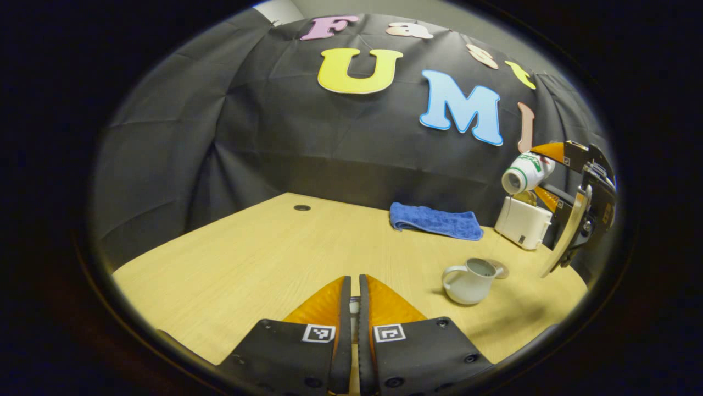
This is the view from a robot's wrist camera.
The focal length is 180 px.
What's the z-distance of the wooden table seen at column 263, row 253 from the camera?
11.3 inches
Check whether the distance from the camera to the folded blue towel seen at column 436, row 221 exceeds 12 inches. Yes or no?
yes
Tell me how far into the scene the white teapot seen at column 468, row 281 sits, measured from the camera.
7.7 inches
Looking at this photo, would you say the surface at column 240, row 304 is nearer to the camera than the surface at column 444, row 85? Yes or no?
yes
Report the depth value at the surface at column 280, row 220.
17.8 inches
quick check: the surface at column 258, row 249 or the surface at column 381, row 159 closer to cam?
the surface at column 258, row 249
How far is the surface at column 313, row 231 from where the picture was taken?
16.6 inches
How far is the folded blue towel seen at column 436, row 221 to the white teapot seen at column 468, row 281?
14.2 inches
